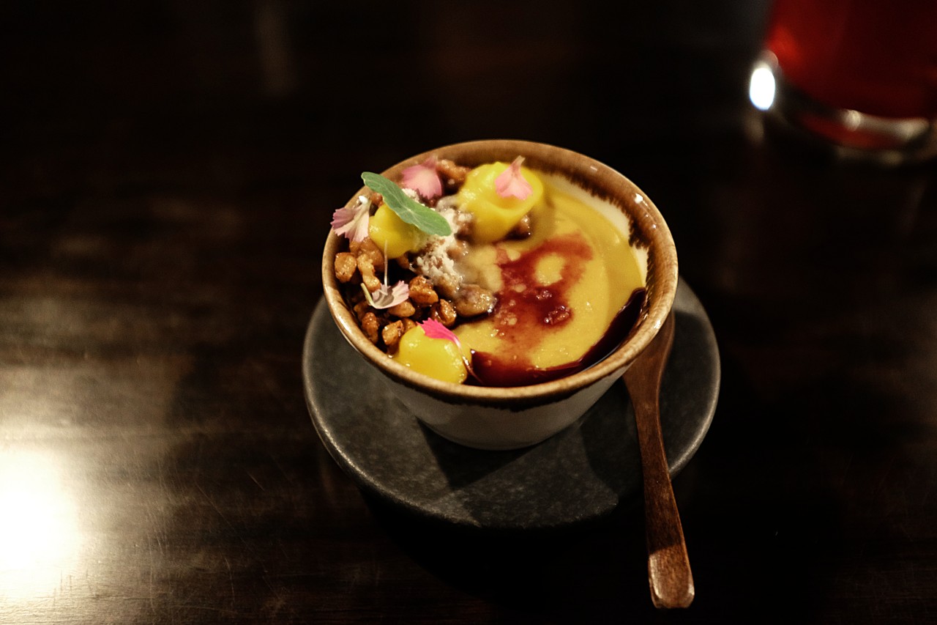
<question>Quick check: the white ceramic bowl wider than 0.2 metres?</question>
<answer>No</answer>
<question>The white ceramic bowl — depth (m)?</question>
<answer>Approx. 0.301 metres</answer>
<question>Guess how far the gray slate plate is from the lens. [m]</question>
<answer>Approx. 0.333 metres</answer>
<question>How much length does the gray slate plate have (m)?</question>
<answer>Approx. 0.125 metres</answer>
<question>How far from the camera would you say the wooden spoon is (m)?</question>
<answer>Approx. 0.321 metres</answer>
